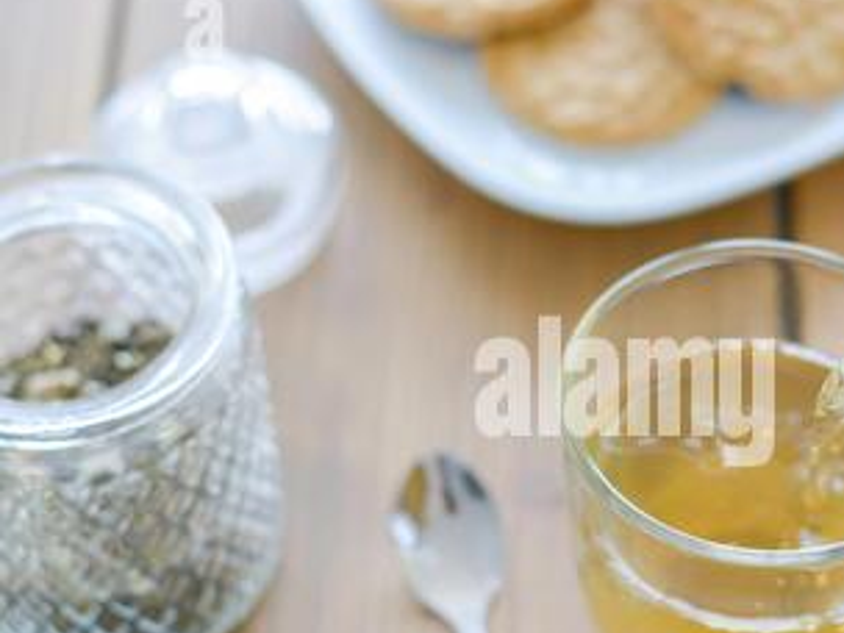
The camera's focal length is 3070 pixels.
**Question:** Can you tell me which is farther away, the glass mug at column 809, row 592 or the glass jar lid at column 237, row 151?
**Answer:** Farther: the glass jar lid

